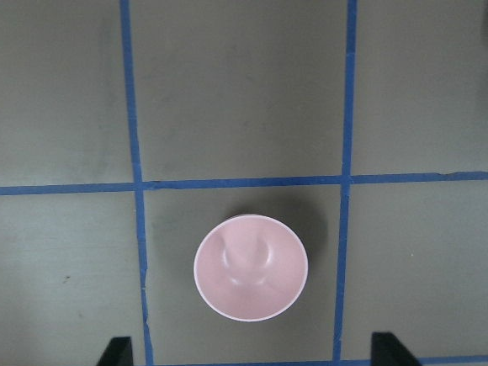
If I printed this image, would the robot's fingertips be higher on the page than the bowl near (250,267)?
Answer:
no
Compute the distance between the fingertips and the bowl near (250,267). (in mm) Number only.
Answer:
307
